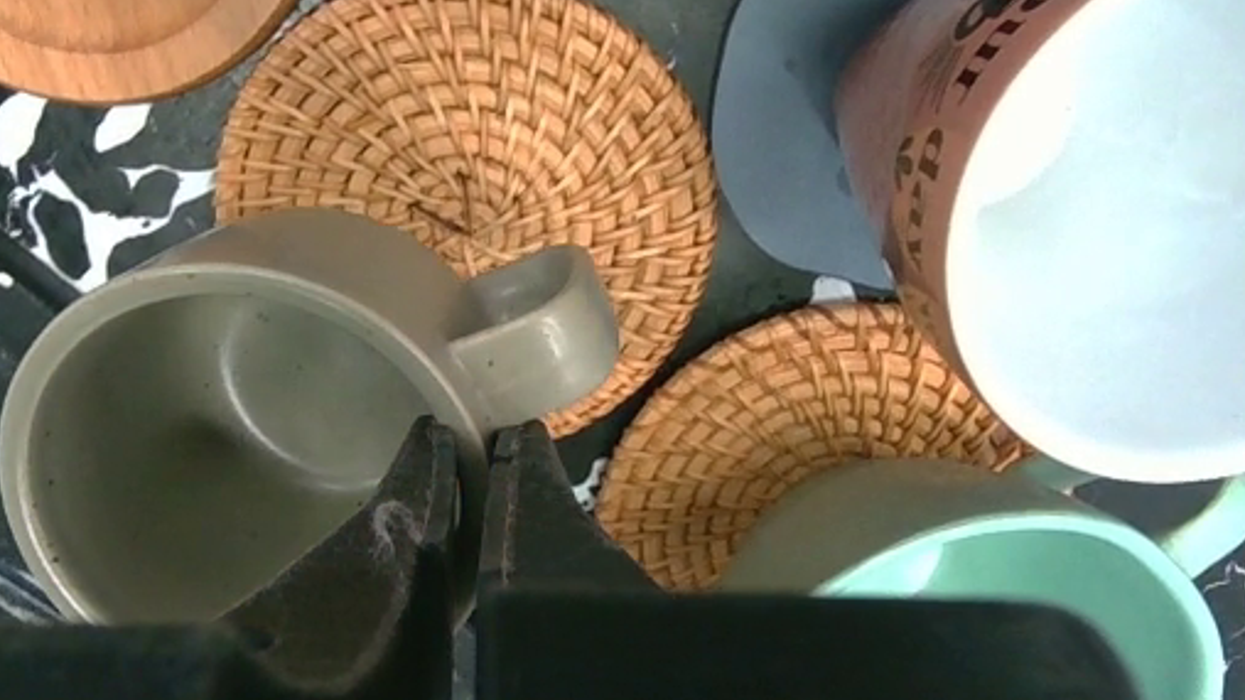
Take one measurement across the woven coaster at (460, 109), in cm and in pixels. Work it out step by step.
Actual size ≈ 9.5 cm
Edges: (285, 37), (698, 298)
Size in the image = sqrt((698 - 285)^2 + (298 - 37)^2) = 489 px
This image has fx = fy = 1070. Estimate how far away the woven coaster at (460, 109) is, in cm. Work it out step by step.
Distance = focal length * actual size / size in the image = 1070 * 9.5 / 489 = 20.8 cm
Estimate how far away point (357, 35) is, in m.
0.196
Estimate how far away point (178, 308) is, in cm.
16.5
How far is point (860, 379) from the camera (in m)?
0.223
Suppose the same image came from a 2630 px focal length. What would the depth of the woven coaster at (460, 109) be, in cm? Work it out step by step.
Distance = focal length * actual size / size in the image = 2630 * 9.5 / 489 = 51.1 cm
